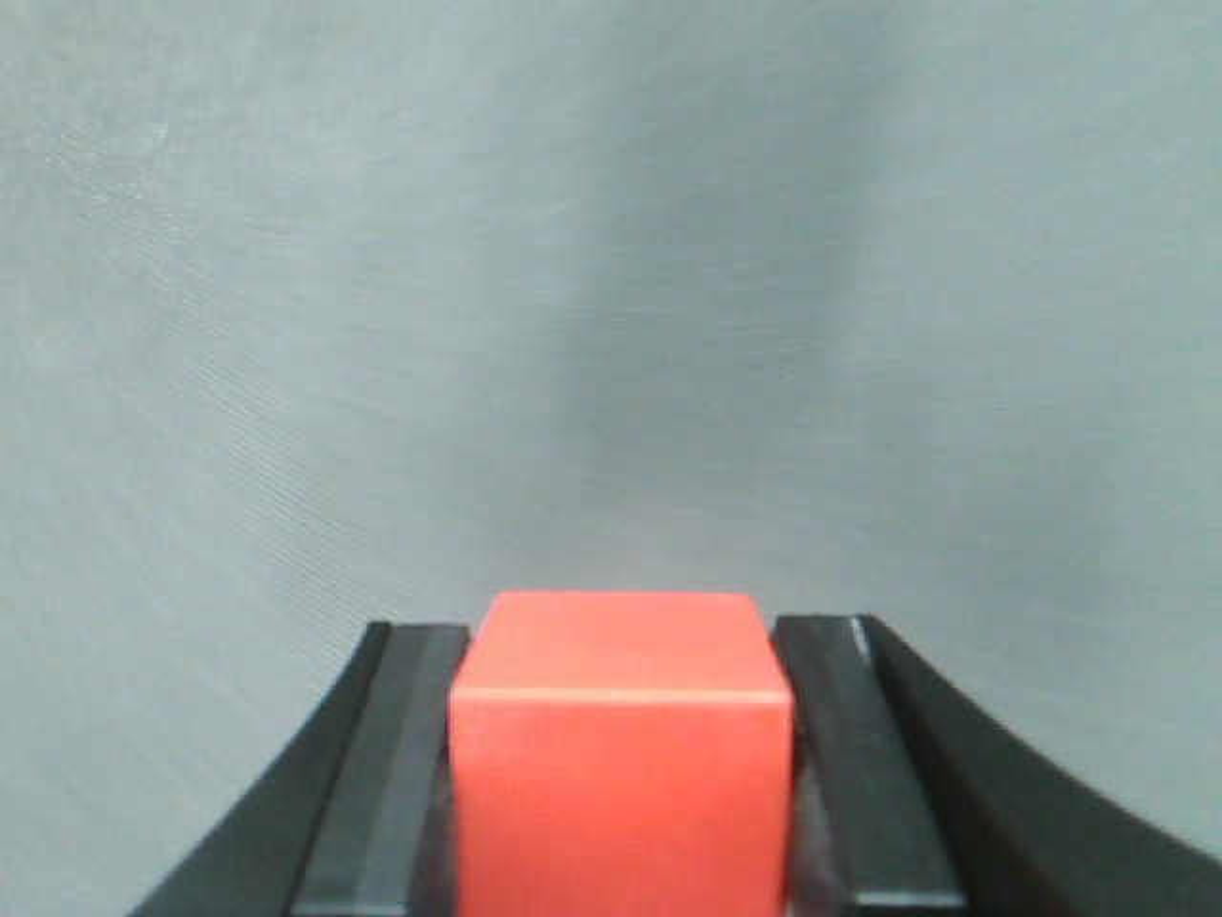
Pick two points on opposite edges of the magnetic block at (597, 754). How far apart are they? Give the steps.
True span ~ 3.3 cm
Edges: (451, 754), (791, 754)
Span in pixels = 791 - 451 = 340 px
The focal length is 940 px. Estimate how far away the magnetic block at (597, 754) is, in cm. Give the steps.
Distance = focal length * true span / span in pixels = 940 * 3.3 / 340 = 9.1 cm
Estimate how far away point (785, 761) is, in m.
0.093
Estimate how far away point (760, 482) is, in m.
0.211
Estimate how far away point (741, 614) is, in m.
0.113
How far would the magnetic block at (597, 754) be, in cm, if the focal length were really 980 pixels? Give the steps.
Distance = focal length * true span / span in pixels = 980 * 3.3 / 340 = 9.5 cm
